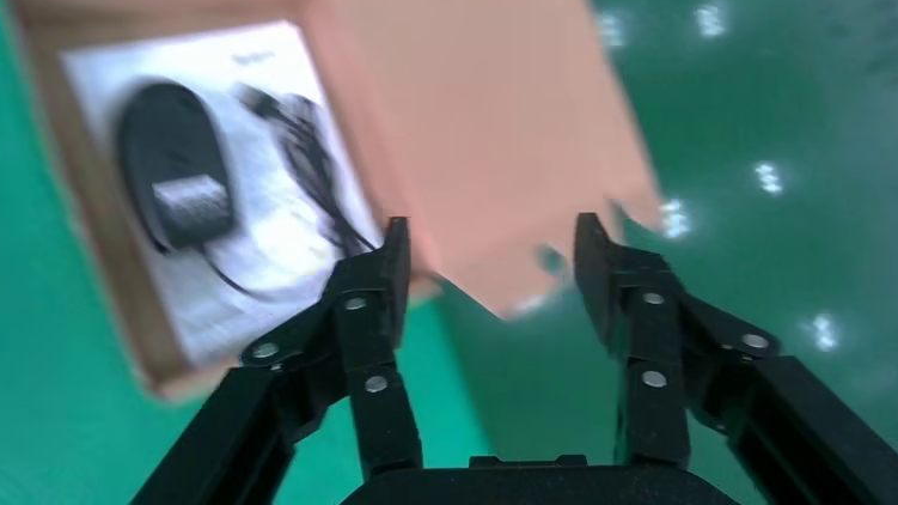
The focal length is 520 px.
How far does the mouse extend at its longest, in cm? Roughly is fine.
10 cm
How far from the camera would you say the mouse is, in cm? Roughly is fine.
32 cm
